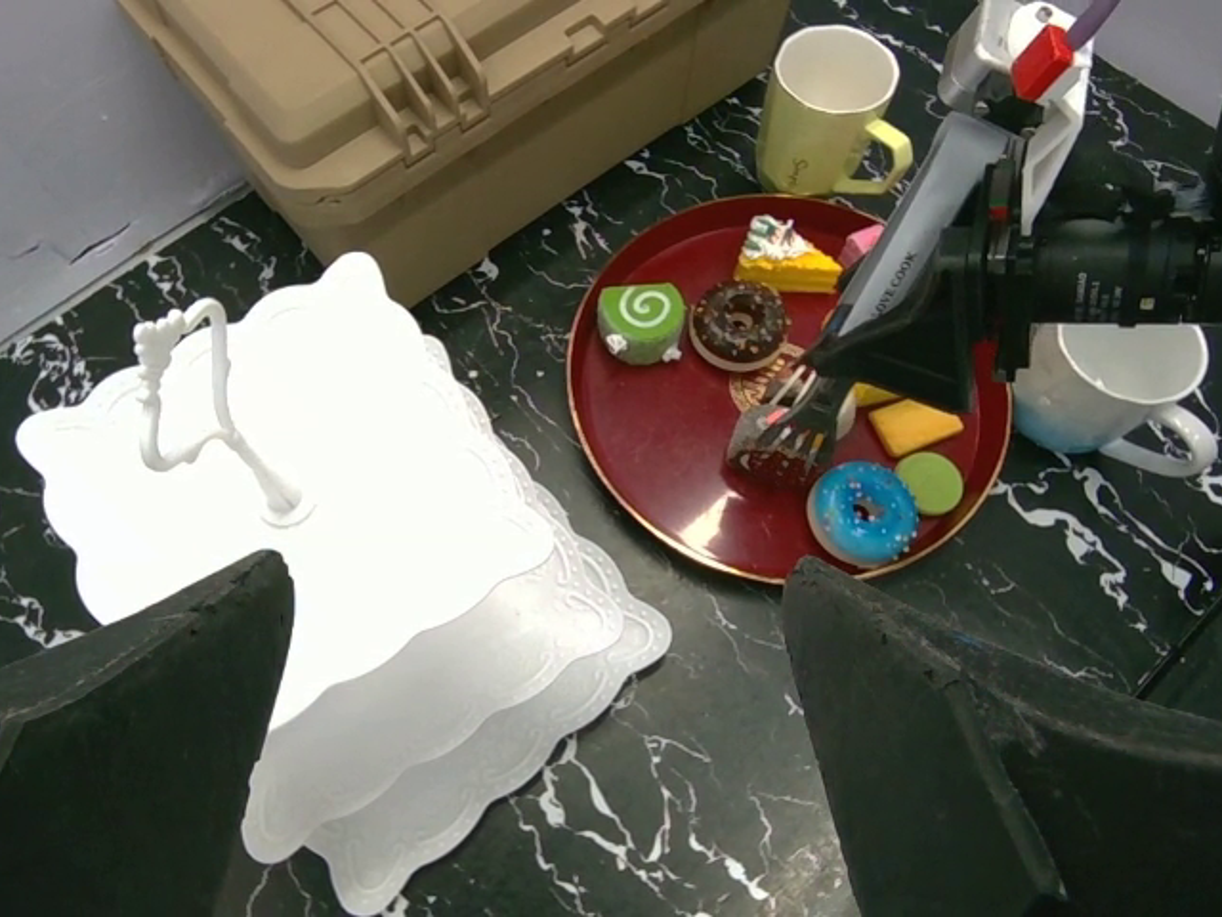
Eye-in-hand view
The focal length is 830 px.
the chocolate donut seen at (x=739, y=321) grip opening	0.063 metres
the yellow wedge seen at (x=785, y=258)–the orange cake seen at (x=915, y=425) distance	0.147 metres
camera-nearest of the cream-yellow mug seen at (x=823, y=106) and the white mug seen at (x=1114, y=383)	The white mug
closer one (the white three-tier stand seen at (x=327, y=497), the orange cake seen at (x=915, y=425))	The white three-tier stand
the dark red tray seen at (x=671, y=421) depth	0.580 metres
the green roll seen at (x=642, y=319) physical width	0.059 metres
